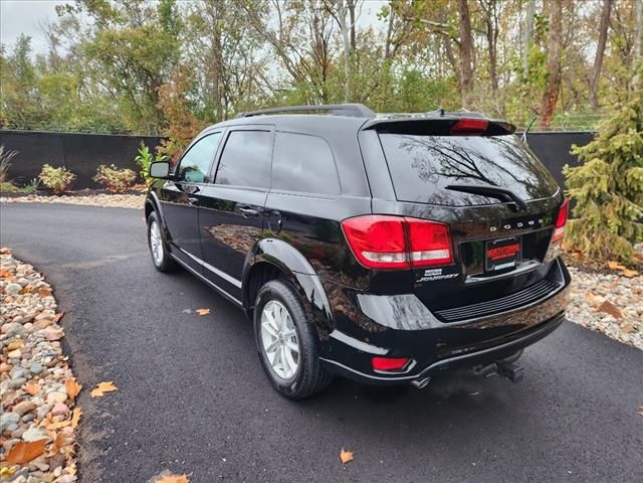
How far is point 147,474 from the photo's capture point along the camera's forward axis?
2.04m

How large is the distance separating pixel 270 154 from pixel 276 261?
793 mm

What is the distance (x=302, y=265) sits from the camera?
2.27 m

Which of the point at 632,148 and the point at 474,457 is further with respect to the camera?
the point at 632,148

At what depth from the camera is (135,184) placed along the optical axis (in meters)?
12.1

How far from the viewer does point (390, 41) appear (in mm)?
13891

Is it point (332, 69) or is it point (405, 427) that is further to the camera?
point (332, 69)

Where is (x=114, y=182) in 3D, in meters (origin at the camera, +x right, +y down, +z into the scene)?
(-5.67, -1.61, 11.30)

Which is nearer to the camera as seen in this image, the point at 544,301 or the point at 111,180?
the point at 544,301

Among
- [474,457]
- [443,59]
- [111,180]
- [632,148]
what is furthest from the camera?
[443,59]

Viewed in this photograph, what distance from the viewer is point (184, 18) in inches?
541

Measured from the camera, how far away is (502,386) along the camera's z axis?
9.01ft

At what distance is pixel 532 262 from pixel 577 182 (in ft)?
11.7

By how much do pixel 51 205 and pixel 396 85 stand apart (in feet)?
28.8

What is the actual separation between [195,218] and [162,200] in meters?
1.02

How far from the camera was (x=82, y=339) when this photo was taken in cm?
337

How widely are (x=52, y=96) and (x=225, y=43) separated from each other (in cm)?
1218

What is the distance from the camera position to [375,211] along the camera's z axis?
1946mm

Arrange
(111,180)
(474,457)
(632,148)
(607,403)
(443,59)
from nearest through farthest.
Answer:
1. (474,457)
2. (607,403)
3. (632,148)
4. (111,180)
5. (443,59)

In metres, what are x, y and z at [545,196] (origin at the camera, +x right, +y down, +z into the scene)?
(1.28, -0.26, 2.38)

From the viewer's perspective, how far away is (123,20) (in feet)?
47.7

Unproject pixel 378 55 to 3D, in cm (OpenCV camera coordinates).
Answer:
(177, -578, 1290)

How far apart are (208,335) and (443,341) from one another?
218cm
